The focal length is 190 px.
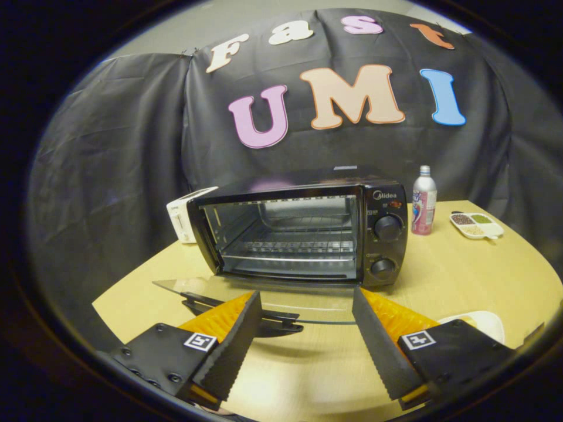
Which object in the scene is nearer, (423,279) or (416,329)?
(416,329)

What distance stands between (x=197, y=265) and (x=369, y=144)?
0.69m

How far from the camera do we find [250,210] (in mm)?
441

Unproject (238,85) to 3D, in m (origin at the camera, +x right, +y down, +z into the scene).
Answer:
(-0.225, -0.644, 0.670)

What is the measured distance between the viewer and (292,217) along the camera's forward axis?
498 millimetres

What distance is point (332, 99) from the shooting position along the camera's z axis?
21.90 inches

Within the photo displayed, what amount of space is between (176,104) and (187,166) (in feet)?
1.43

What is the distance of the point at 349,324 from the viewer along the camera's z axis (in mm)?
213

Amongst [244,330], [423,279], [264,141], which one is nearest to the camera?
[244,330]

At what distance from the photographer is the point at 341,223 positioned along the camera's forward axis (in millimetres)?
447

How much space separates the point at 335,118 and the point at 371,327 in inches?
27.20

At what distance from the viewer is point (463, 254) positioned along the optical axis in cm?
25.8

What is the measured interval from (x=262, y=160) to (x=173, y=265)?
0.56m

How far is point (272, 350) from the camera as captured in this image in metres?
0.20

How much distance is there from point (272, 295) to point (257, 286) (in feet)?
0.14

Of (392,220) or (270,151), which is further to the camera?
(270,151)

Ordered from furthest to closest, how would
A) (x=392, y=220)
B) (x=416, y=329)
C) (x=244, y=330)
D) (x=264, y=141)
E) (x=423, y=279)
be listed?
1. (x=264, y=141)
2. (x=423, y=279)
3. (x=392, y=220)
4. (x=244, y=330)
5. (x=416, y=329)

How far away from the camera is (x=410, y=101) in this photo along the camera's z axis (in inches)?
17.85

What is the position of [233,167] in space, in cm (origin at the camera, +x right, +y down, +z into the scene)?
(-22.4, -22.3, 83.7)

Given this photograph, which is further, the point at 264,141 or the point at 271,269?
the point at 264,141

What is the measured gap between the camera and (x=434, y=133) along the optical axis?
1.532ft

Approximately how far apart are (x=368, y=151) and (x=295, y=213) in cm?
37.7

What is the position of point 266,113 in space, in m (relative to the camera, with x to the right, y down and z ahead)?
(-0.076, -0.444, 0.680)
